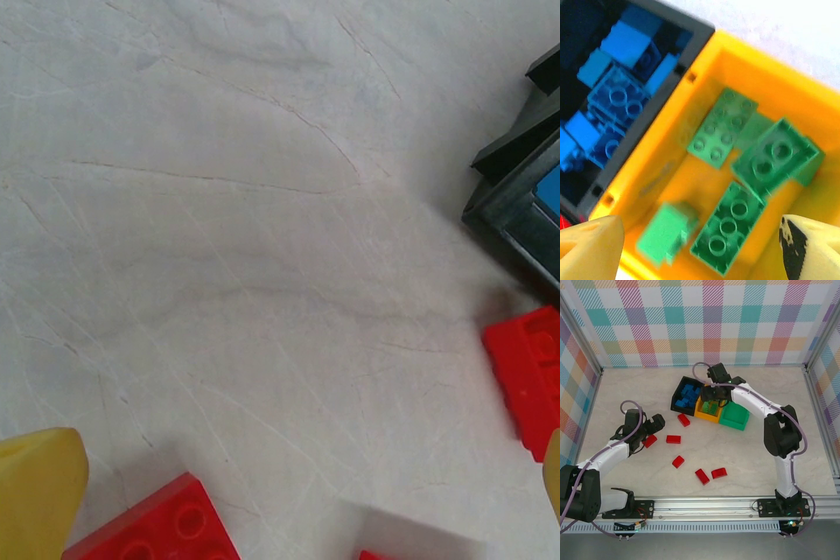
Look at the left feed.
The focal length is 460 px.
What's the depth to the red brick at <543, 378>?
196 millimeters.
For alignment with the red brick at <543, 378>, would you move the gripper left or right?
Right.
